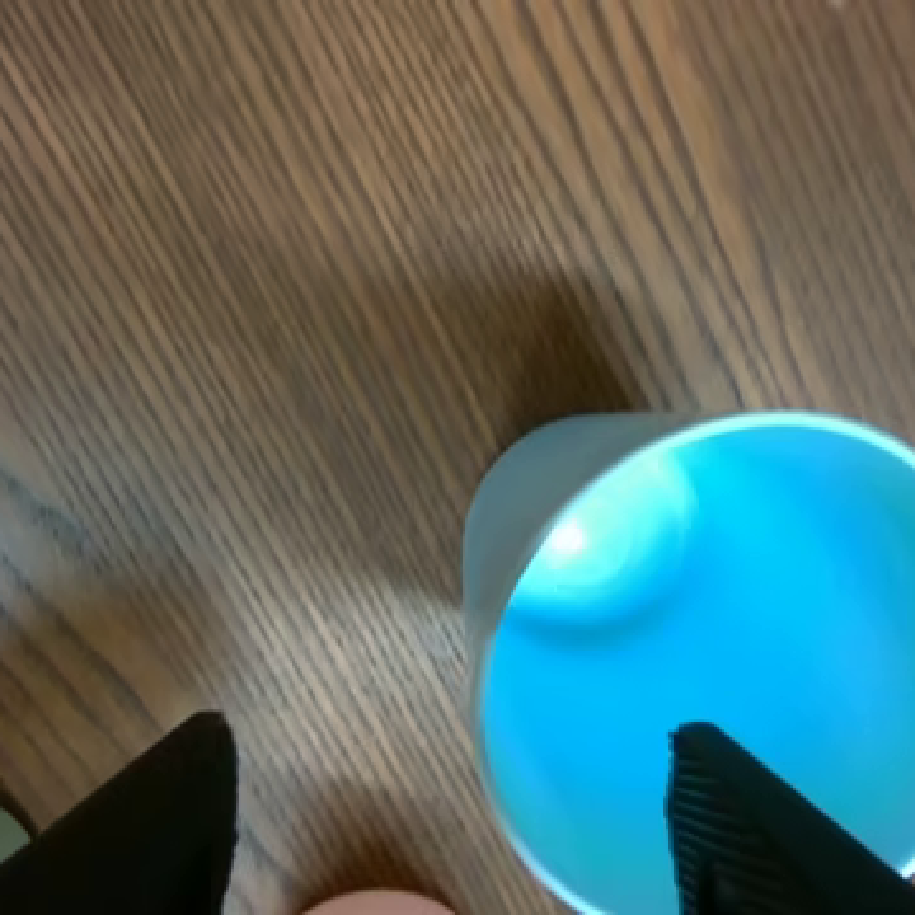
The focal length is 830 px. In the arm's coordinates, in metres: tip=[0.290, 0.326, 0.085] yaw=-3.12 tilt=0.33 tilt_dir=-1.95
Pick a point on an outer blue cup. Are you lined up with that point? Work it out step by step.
Outer blue cup: pixel (735, 573)
Where the gripper would land: (397, 548)
Offset right in the image ~ 0.070 m
Offset up in the image ~ -0.002 m
Image right, in the arm's axes = (cos(yaw), sin(yaw)) = (cos(-3.12), sin(-3.12)) = (-1.000, -0.022)
Image up, in the arm's axes = (-sin(yaw), cos(yaw)) = (0.022, -1.000)
Move = offset right * image right + offset up * image up = 0.070 * (-1.000, -0.022) + (-0.002) * (0.022, -1.000) = (-0.070, 0.000) m
Target = tip + move = (0.290, 0.326) + (-0.070, 0.000) = (0.220, 0.326) m
Length of the move = sqrt((-0.070)**2 + 0.000**2) = 0.070 m
Lined up (within 0.02 m)? 0.070 >= 0.02, so no
